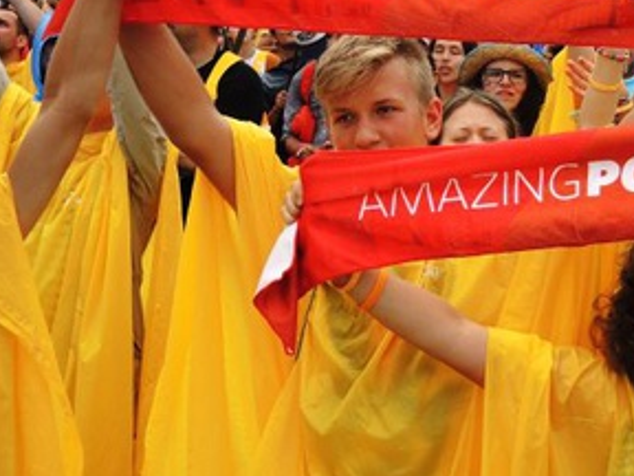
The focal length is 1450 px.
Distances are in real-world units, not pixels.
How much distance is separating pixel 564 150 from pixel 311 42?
668cm

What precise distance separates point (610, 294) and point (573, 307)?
0.12 m

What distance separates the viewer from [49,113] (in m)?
3.16

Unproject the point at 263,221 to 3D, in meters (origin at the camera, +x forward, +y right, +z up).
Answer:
(3.42, -0.12, 0.04)

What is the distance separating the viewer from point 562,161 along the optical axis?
9.66 ft

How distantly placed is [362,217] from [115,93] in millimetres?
1877

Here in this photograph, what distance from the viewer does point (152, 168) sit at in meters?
4.90

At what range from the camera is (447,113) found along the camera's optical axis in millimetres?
3811

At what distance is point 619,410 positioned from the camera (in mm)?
3012

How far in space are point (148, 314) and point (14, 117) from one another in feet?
2.59

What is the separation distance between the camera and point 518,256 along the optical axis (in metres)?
3.27

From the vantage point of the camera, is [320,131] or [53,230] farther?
[320,131]

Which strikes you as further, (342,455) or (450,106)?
(450,106)

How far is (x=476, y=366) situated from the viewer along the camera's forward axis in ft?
10.0

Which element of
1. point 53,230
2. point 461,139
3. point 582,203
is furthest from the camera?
point 53,230

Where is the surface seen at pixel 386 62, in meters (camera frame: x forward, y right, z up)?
(3.39, 0.16, 0.41)

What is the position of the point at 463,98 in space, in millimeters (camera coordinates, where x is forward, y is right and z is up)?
(3813, 388, 371)

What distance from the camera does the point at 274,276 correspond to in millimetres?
2923

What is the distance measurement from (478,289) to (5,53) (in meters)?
4.66

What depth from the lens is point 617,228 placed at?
2.89 m

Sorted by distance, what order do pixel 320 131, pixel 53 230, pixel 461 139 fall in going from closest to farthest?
pixel 461 139
pixel 53 230
pixel 320 131

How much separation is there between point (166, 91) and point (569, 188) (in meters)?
0.95

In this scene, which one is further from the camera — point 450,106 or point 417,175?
point 450,106
